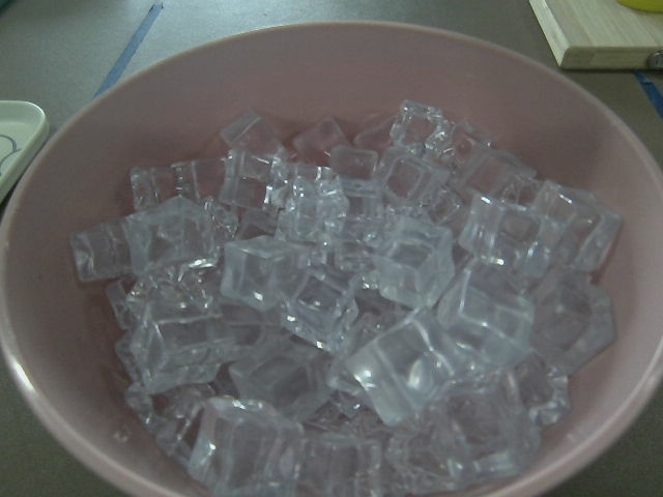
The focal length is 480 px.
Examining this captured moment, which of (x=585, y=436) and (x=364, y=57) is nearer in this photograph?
(x=585, y=436)

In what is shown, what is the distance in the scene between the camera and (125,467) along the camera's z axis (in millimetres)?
100

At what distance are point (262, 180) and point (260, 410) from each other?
10.7 centimetres

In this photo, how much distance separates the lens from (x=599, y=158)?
0.572 ft

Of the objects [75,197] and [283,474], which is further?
[75,197]

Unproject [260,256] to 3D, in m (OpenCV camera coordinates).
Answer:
(-0.026, 0.002, 0.172)

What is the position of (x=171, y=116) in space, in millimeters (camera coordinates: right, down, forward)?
(-69, -58, 208)

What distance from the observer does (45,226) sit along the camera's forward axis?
15.9cm

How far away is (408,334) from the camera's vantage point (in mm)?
143

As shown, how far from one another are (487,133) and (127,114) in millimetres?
155

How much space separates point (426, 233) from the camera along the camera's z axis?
0.175 meters

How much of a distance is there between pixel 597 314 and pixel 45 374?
158 millimetres

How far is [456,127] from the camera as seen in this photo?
0.715ft

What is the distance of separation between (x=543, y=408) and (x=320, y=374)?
2.72 inches

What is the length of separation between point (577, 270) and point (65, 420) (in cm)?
15.8

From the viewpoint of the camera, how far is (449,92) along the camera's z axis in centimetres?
22.0

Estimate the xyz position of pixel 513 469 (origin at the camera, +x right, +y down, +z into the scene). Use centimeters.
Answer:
(4.6, 5.6, 12.3)

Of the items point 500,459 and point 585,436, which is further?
point 500,459

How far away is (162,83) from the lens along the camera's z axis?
0.203 meters

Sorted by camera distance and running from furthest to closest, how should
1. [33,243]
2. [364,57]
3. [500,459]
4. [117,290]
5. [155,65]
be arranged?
[364,57], [155,65], [117,290], [33,243], [500,459]

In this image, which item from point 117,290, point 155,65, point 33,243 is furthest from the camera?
point 155,65

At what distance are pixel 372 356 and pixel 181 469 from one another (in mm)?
61

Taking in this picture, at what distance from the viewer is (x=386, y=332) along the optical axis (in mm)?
144
